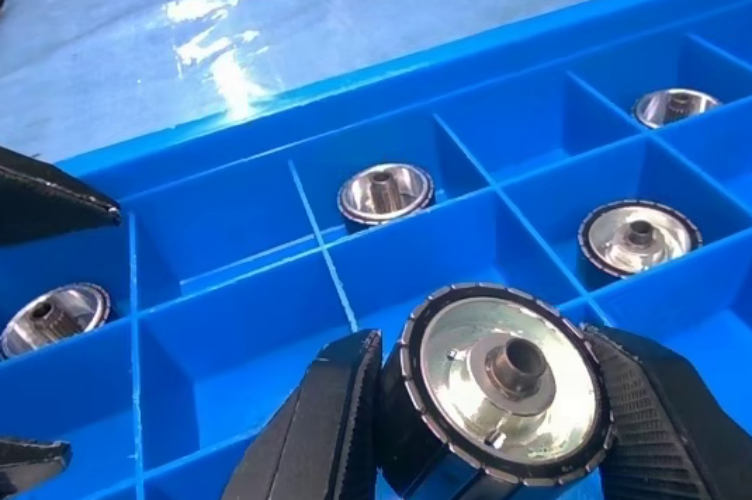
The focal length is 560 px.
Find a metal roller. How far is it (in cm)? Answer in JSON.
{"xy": [495, 416], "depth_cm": 7.8}
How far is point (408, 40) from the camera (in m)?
0.353
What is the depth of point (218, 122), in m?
0.178
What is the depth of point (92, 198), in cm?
14.3
